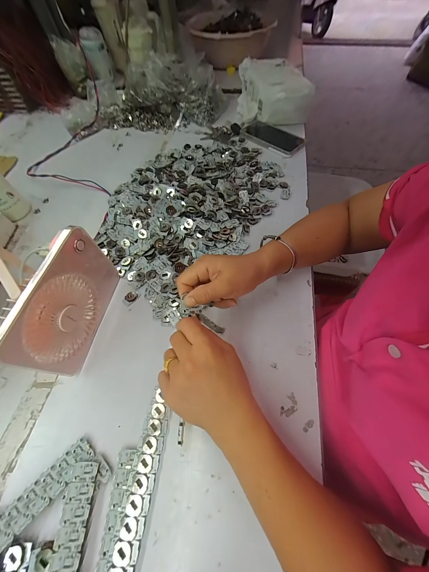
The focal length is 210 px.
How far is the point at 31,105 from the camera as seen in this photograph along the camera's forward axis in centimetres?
73.5

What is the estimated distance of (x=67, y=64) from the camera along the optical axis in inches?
28.69

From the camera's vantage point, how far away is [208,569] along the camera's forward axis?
8.61 inches

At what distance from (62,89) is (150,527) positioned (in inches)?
46.01

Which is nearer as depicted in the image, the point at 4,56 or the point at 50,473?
the point at 50,473

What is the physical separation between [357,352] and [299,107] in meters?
0.596

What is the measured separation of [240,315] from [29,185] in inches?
22.33

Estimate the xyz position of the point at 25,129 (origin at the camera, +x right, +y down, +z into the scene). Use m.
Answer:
(-0.585, -0.485, 0.664)

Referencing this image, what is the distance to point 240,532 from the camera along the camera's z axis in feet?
0.762

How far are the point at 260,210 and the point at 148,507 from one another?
0.481 metres

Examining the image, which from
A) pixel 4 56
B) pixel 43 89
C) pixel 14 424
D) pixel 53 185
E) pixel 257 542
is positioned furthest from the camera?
pixel 43 89

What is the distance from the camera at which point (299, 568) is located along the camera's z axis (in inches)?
6.90

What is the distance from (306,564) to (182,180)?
0.570m

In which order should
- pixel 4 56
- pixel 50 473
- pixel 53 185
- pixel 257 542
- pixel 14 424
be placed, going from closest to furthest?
pixel 257 542, pixel 50 473, pixel 14 424, pixel 53 185, pixel 4 56

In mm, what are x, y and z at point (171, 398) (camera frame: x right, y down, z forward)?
(-45, 117, 221)

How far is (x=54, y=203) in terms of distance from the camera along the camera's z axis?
1.615 ft

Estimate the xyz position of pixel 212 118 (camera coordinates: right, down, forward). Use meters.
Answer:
(-0.006, -0.490, 0.627)

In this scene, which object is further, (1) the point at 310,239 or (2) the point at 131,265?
(2) the point at 131,265

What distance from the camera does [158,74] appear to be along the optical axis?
0.618 meters

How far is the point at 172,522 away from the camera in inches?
9.30

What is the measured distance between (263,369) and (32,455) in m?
0.312

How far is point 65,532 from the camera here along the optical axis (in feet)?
0.747

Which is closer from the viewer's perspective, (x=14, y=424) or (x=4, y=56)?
(x=14, y=424)
